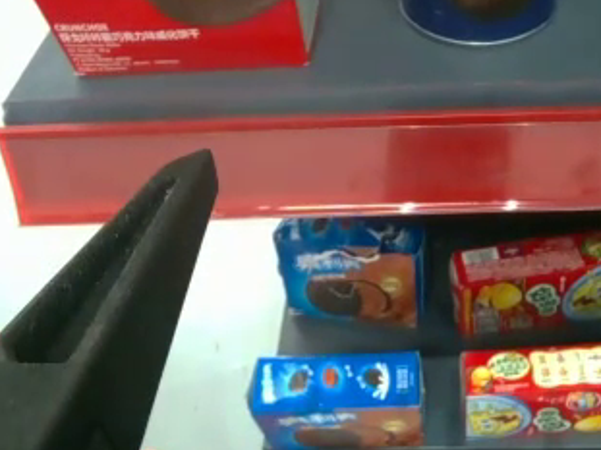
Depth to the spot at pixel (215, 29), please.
25.1 cm
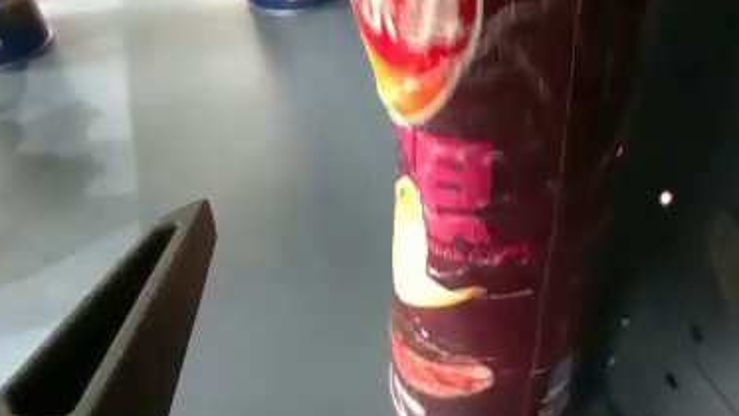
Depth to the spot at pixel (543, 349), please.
17.7 cm
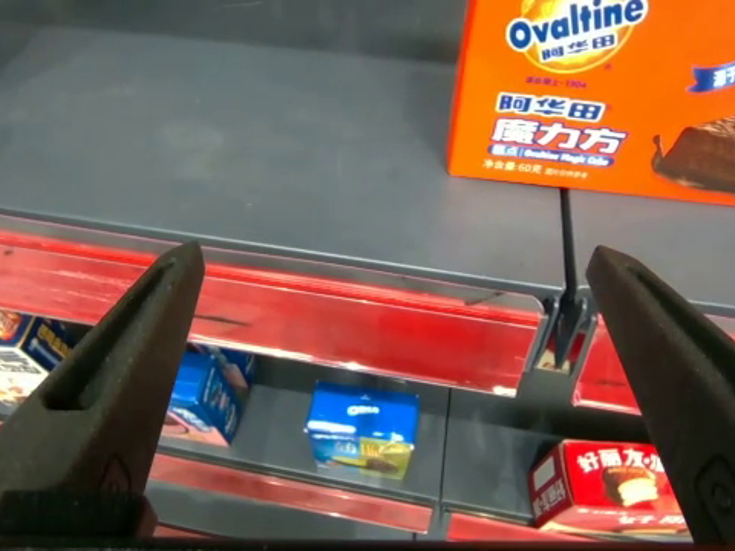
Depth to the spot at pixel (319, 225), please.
21.2 cm
